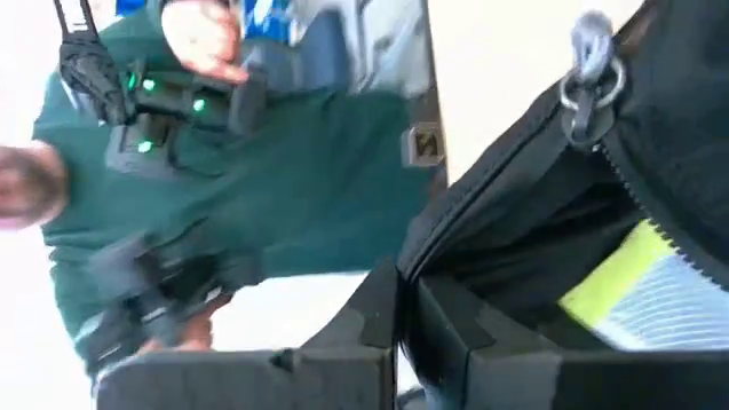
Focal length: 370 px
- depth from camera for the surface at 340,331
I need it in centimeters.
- Roughly 6.2 centimeters
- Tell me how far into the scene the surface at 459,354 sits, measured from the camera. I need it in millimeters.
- Roughly 61 millimeters
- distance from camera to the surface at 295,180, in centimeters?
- Roughly 50.6 centimeters
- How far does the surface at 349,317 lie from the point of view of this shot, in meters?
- Roughly 0.068 meters
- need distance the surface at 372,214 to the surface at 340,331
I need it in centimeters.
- Roughly 47.7 centimeters
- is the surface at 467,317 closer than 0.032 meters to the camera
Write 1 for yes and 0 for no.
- 0
